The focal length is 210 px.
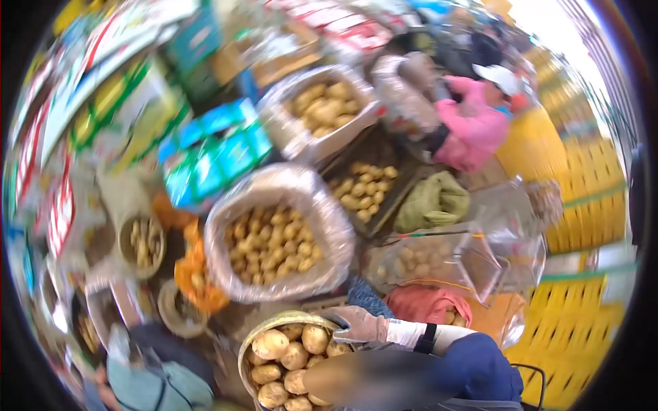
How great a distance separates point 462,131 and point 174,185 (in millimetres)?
1425

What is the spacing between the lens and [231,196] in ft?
2.469

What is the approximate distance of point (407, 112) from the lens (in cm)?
113.5

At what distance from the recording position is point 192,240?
898mm

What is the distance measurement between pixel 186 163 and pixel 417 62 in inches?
53.96

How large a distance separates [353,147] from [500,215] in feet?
2.729

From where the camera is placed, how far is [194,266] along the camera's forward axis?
769 mm

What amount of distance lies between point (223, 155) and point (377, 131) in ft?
2.867

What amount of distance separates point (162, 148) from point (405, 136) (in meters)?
1.335

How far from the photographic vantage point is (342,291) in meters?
1.035

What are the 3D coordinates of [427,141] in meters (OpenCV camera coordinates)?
(0.680, -0.365, 1.232)

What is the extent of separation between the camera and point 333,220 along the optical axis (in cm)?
80.9

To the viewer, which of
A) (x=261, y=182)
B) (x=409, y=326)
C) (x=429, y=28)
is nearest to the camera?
(x=409, y=326)

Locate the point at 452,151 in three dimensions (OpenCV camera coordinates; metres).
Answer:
(0.754, -0.268, 1.054)

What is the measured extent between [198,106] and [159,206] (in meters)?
0.705

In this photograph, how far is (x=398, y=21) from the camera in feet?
3.553

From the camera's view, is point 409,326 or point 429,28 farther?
point 429,28

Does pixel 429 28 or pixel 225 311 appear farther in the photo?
pixel 429 28

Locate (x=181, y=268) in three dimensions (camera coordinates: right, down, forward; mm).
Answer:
(-633, 316, 745)

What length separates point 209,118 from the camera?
77.1 centimetres

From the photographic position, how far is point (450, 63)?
132.4 cm

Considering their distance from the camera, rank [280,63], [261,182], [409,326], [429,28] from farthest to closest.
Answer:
[429,28] > [280,63] > [261,182] > [409,326]
